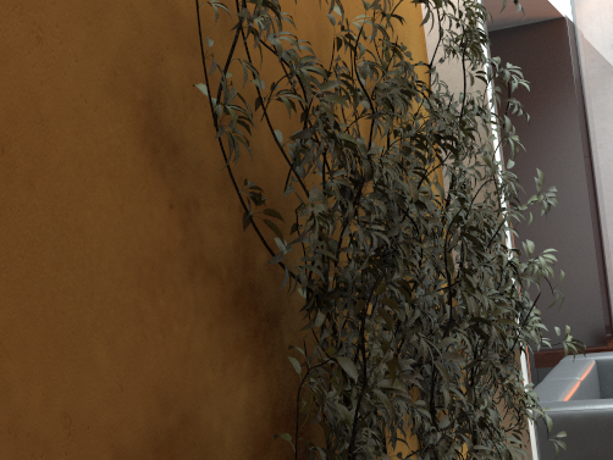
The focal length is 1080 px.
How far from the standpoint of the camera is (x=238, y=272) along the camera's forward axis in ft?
9.28

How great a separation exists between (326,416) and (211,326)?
356 millimetres

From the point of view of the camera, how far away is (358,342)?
230 centimetres

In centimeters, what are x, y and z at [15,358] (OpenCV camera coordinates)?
(-52, 23, 191)

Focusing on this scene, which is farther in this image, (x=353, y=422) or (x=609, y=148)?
(x=609, y=148)

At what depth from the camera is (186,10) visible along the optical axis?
273 cm

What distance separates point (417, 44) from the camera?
15.9 feet

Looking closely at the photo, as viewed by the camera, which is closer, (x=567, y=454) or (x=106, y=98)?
(x=106, y=98)

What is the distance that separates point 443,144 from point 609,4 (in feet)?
17.6

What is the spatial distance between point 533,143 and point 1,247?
652 cm

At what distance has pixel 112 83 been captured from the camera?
235 cm

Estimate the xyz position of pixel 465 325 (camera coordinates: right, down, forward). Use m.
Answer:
(0.43, 0.26, 2.96)

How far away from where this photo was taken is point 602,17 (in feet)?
27.2

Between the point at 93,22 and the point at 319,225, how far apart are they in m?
0.67

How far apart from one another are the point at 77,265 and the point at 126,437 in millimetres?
379

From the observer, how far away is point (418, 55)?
4.85 m

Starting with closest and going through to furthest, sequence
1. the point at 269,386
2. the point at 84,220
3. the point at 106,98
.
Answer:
the point at 84,220 < the point at 106,98 < the point at 269,386

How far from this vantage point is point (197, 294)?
8.51 feet

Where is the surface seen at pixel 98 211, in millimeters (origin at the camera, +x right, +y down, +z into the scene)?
(-431, -38, 2228)

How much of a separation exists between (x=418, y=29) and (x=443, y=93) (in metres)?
0.53

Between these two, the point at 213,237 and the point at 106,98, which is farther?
the point at 213,237

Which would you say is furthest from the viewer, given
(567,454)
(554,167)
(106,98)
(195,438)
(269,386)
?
(554,167)

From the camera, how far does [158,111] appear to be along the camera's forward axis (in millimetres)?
2525
